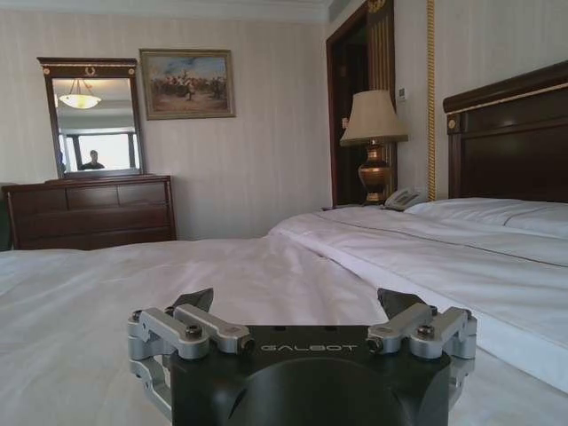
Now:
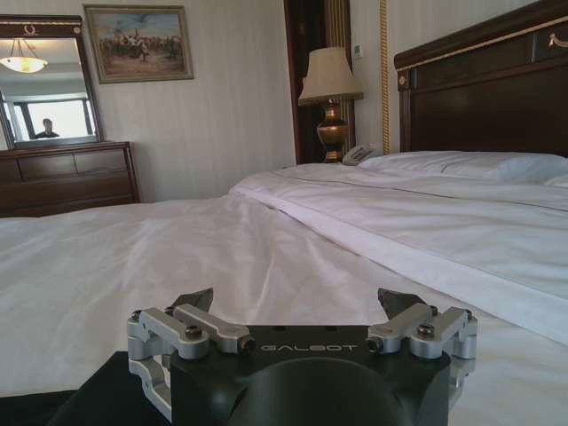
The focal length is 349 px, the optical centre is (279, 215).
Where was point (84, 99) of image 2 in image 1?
[131, 133]
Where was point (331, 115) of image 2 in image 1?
[374, 157]
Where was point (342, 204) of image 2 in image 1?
[411, 261]
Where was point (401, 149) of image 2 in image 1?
[450, 194]
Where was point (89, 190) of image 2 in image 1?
[128, 221]
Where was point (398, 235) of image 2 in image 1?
[494, 309]
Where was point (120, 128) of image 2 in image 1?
[162, 162]
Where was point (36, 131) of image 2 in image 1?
[83, 162]
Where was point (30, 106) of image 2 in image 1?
[81, 138]
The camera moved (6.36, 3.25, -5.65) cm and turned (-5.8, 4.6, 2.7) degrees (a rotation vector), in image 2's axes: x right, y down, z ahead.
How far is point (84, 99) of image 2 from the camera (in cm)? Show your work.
Match in image 1: (131, 133)
Lens distortion: small
Corrected for the turn = (131, 133) rotated by (5.8, -4.6, -2.7) degrees = (87, 99)
Disparity in x = 87 - 84 = 3 px, too small to triangulate
Depth by eye ≈ 289.9 cm
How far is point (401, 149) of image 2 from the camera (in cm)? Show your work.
Match in image 1: (450, 194)
Lens distortion: small
Corrected for the turn = (450, 194) rotated by (5.8, -4.6, -2.7) degrees = (416, 152)
Disparity in x = 416 - 401 = 15 px
Pixels from centre = 416 - 279 = 137 px
Depth = (focal length * move right - pixels from centre * move ahead) / disparity = (349 * 6.36 - 137 * (-5.65)) / 15 = (2219.64 - (-774.05)) / 15 = 2993.69 / 15 = 199.6 cm
